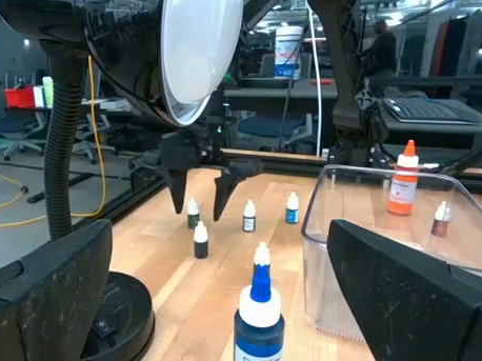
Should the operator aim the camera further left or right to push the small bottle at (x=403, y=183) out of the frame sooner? left
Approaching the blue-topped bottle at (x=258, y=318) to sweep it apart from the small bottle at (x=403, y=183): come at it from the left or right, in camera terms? right
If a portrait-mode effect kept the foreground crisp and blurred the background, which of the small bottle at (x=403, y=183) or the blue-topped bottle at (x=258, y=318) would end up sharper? the blue-topped bottle
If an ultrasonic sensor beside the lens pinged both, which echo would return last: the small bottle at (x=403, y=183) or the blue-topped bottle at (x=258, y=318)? the small bottle
